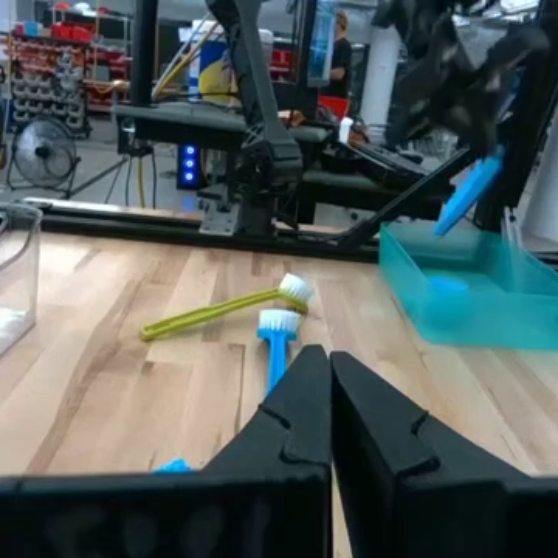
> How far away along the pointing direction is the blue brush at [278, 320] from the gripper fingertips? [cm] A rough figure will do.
33 centimetres
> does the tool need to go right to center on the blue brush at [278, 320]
no
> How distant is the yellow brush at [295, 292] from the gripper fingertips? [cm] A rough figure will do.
44 centimetres
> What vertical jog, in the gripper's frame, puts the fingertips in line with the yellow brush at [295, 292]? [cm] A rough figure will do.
down: 14 centimetres
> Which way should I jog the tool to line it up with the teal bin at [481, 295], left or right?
right
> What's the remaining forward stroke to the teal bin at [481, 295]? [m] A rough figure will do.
0.38 metres
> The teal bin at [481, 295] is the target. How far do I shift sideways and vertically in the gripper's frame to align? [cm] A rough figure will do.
right: 19 centimetres / down: 13 centimetres
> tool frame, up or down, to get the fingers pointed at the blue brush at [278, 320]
down
